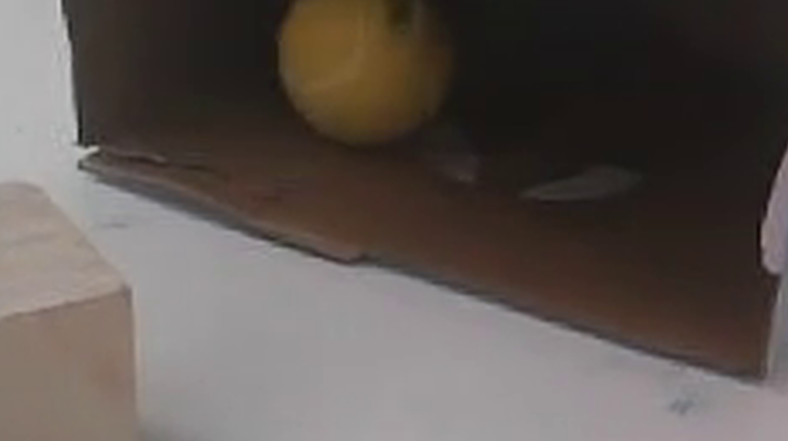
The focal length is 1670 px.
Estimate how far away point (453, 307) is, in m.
0.499
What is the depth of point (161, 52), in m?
0.554
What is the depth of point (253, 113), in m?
0.578
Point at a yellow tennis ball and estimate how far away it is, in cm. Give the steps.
Pixel: (361, 49)
Endpoints: (291, 93), (439, 19)
Apparent size = √((439 − 291)² + (93 − 19)²) = 165 px
Physical size ≈ 5.5 cm
Distance = focal length × physical size / apparent size = 1670 × 5.5 / 165 = 55.7 cm
